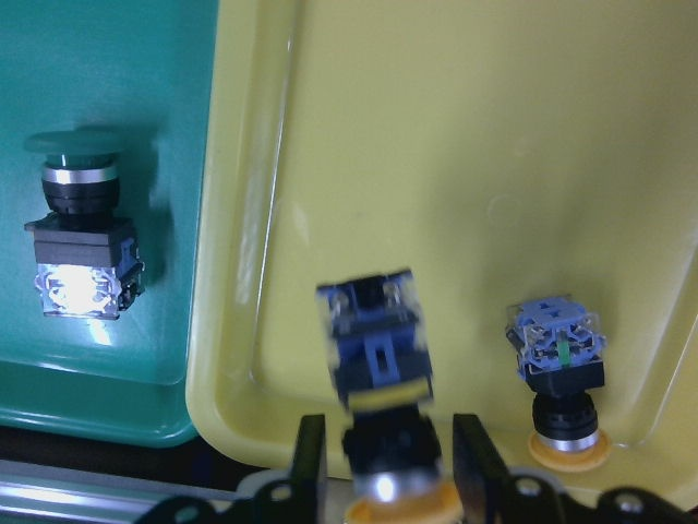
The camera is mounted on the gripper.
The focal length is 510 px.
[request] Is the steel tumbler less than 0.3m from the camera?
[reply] I can't tell, because I don't see any steel tumbler.
